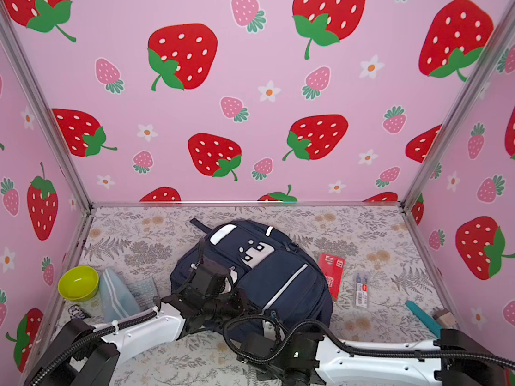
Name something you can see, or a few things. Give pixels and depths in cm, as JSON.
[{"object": "green lid clear jar", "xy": [87, 284], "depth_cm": 97.8}]
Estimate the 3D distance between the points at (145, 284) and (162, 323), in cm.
44.6
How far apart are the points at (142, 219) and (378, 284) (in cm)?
81.2
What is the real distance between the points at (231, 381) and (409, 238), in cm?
77.0
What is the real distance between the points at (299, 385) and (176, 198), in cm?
86.7
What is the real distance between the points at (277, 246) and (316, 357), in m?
0.535
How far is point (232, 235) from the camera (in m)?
1.072
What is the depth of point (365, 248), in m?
1.123
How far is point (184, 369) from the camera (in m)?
0.869
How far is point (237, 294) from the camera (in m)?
0.781
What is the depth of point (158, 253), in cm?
110.7
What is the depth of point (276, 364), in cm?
60.9
